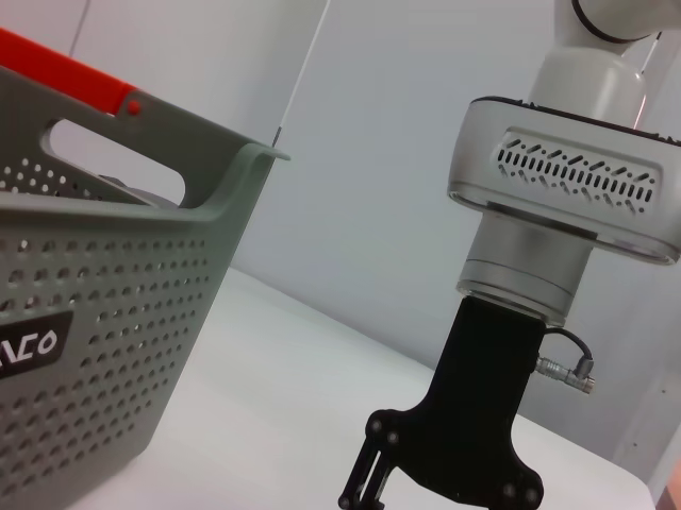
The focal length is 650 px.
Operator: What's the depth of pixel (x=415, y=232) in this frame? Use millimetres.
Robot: It's about 850mm away.
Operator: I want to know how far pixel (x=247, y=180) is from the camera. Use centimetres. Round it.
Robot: Roughly 32cm from the viewpoint.
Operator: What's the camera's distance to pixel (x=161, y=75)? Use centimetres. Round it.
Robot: Roughly 63cm from the viewpoint.
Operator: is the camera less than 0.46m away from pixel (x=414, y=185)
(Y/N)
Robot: N.
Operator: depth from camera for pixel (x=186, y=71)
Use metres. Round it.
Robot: I'd estimate 0.67m.
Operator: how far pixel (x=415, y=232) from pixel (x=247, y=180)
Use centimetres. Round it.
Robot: Looks like 56cm.
